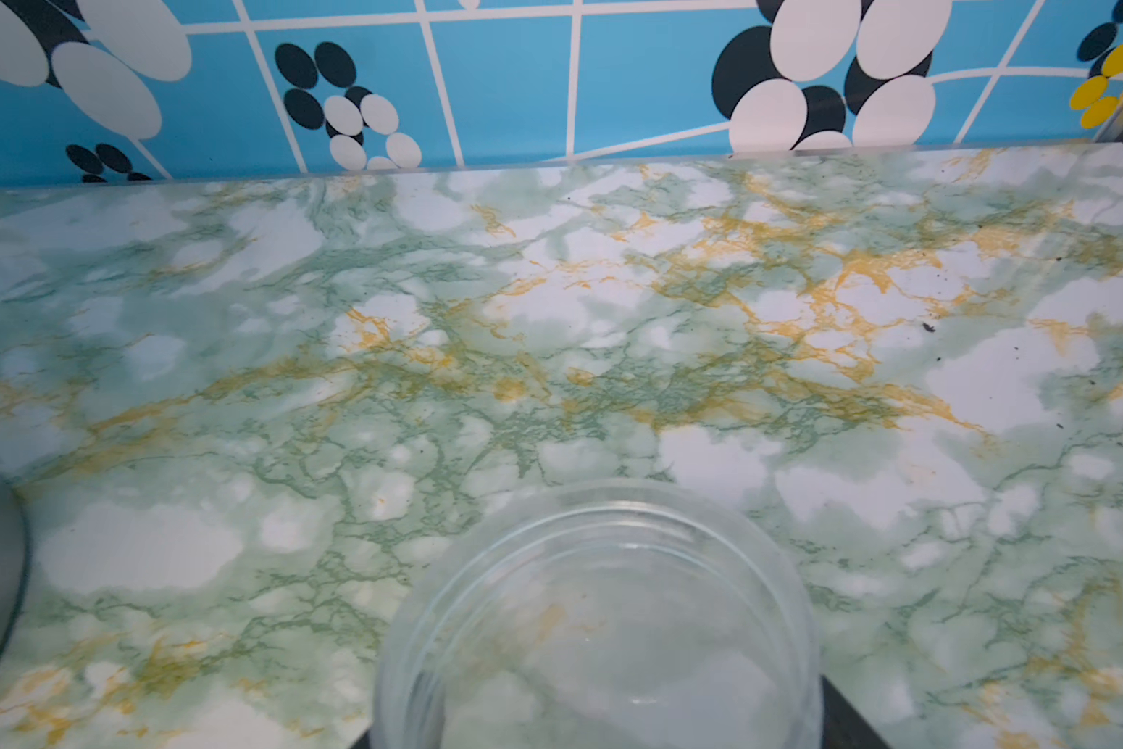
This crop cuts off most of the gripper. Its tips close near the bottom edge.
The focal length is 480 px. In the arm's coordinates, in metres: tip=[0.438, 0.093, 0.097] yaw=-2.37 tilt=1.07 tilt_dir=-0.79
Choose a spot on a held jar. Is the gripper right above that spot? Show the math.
Held jar: at (596, 677)
Where the gripper would land: (608, 738)
Offset right in the image ≈ -0.005 m
Offset up in the image ≈ 0.018 m
Image right, in the arm's axes = (cos(yaw), sin(yaw)) = (cos(-2.37), sin(-2.37)) = (-0.717, -0.697)
Image up, in the arm's axes = (-sin(yaw), cos(yaw)) = (0.697, -0.717)
Move = offset right × image right + offset up × image up = -0.005 × (-0.717, -0.697) + 0.018 × (0.697, -0.717) = (0.016, -0.009) m
Goal = tip + move = (0.438, 0.093) + (0.016, -0.009) = (0.454, 0.084) m
Distance to move = √(0.016² + (-0.009)²) = 0.018 m
Lined up (within 0.02 m)? 0.018 < 0.02, so yes
